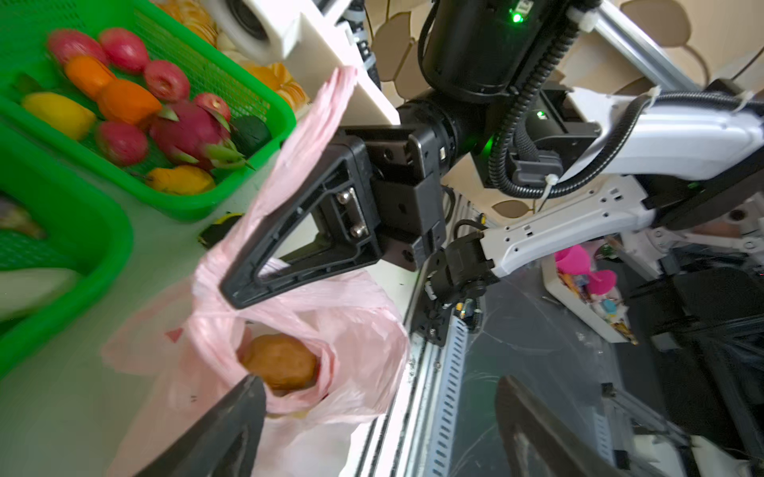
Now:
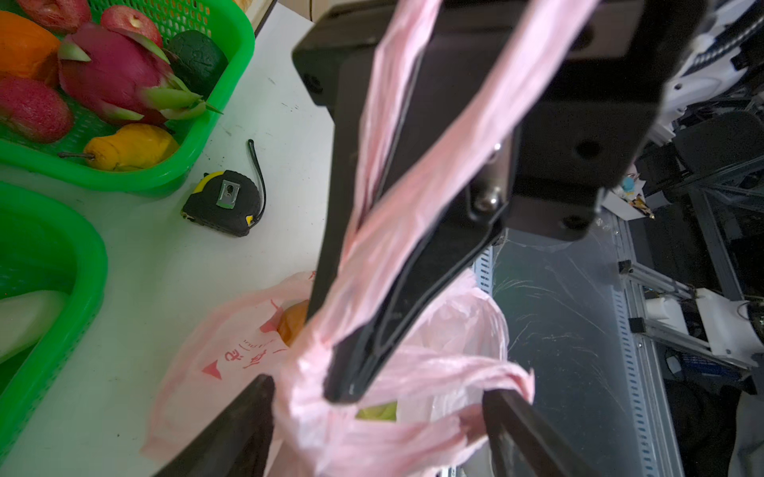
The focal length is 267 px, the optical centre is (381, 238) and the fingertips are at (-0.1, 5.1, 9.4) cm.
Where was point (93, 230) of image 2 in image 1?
[130, 228]
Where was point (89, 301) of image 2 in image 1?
[97, 285]
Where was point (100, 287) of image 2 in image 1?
[112, 277]
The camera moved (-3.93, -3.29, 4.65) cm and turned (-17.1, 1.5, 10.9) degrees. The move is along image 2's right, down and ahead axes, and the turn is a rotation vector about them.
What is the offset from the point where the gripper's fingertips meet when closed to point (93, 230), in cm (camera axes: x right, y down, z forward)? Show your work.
Match in image 1: (130, 228)
Lens distortion: small
Without the rotation = (130, 228) rotated by (17.1, -1.5, -10.9) degrees = (104, 197)
Shift in y = 197 - 230 = -33 px
Pixels from centre = 197 - 238 = -41 px
Depth = (focal length * move down - pixels from centre * move ahead) / shift = (267 * (-3.29) - (-41) * 4.65) / (-33) = (-878.43 - (-190.65)) / (-33) = -687.78 / (-33) = 20.8 cm
Right of the camera = (x - centre x) * depth / focal length = (93 - 381) * 20.8 / 267 = -22.4 cm
Down from the camera = (y - centre y) * depth / focal length = (230 - 238) * 20.8 / 267 = -0.6 cm
From the fingertips = (right, down, depth) - fingertips = (-22.4, -0.6, 20.8) - (-0.1, 5.1, 9.4) = (-22.3, -5.7, 11.4) cm
Is that point where the fingertips would close? no
